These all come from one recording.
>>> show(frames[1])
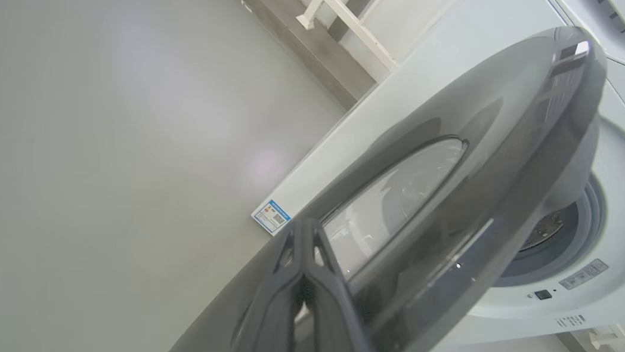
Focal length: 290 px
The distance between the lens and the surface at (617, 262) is 42.7 centimeters.
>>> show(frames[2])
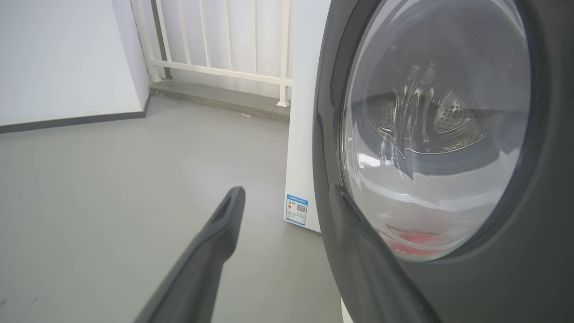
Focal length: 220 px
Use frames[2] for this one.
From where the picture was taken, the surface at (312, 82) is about 45.4 centimeters away.
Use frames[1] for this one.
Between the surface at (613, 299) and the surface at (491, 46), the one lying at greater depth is the surface at (613, 299).
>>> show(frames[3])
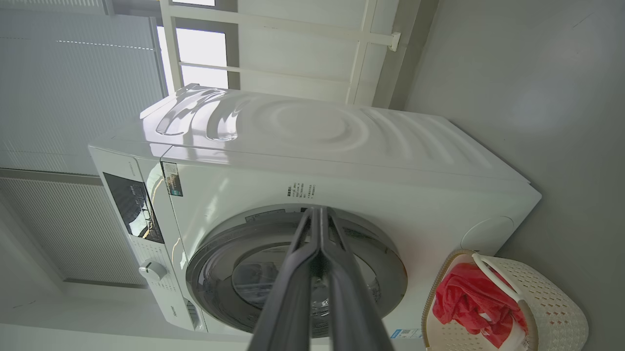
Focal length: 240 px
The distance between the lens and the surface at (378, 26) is 116.1 centimeters.
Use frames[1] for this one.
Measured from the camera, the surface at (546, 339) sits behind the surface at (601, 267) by 102.8 centimeters.
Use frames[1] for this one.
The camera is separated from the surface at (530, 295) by 54.0 centimeters.
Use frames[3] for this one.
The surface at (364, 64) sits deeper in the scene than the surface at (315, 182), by 81.3 centimeters.
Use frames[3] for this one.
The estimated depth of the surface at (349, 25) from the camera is 113.2 centimeters.
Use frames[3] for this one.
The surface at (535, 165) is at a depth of 48.1 centimeters.
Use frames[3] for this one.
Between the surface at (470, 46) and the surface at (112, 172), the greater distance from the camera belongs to the surface at (470, 46).
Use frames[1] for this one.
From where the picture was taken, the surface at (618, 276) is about 43.6 centimeters away.
